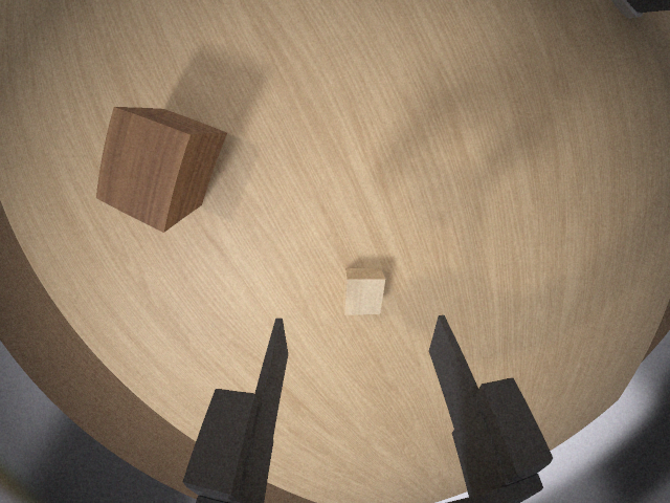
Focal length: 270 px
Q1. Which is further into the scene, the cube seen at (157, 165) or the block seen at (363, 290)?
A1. block

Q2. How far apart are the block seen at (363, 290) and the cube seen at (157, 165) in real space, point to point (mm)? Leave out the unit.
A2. 161

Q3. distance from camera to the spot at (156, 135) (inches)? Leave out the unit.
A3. 4

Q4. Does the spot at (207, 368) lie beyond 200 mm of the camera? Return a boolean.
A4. true

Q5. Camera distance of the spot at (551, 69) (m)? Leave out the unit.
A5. 0.14

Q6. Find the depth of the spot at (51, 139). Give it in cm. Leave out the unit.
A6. 14

